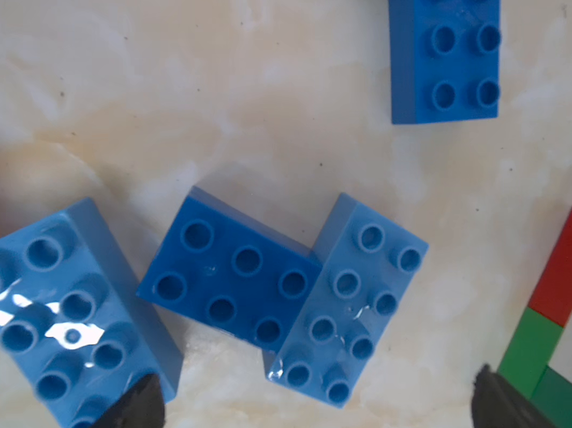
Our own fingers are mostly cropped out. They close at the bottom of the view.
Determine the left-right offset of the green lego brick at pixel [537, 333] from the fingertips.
Just about 94 mm right.
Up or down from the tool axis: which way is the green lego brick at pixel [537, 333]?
The gripper should go down.
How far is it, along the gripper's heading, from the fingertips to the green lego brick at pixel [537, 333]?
Around 55 mm forward.
